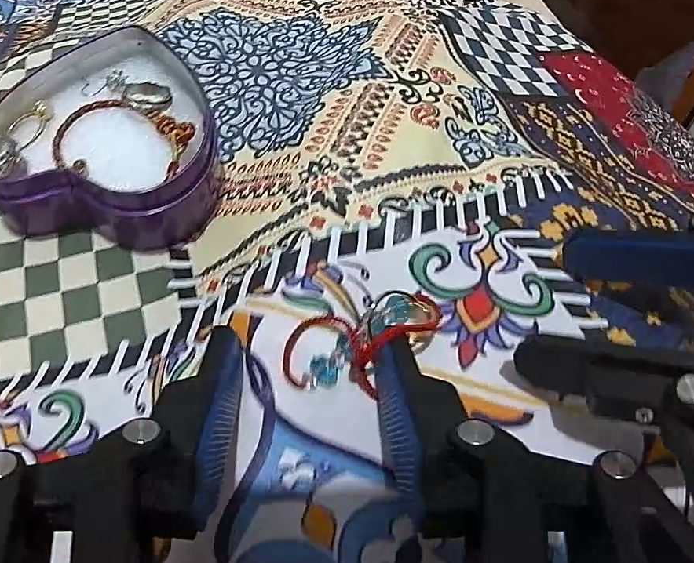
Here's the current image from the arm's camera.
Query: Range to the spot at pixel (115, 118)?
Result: 6.7 inches
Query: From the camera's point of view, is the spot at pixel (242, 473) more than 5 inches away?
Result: no
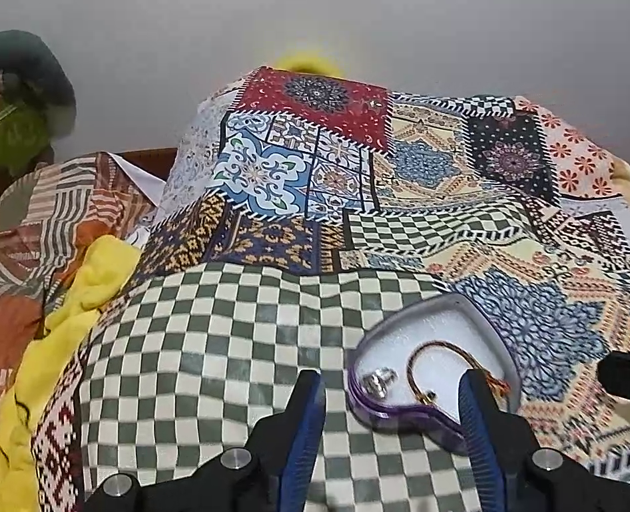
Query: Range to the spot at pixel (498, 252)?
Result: 13.7 inches
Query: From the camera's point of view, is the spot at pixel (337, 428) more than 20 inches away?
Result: no
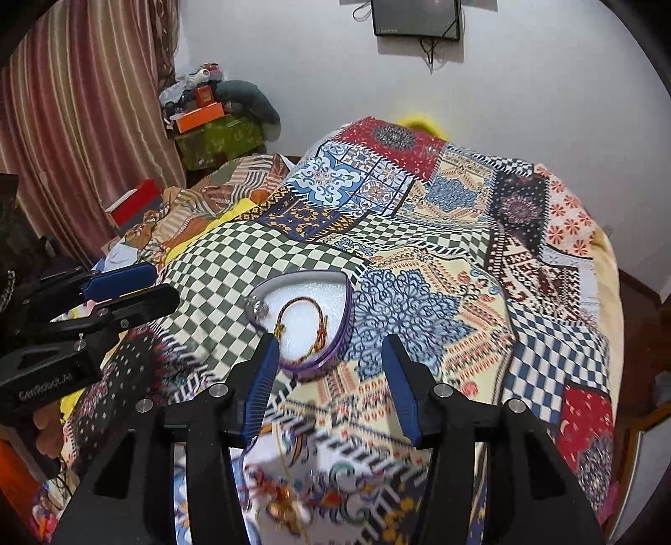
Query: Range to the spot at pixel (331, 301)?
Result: 9.3 inches
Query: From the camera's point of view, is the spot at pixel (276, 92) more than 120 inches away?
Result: no
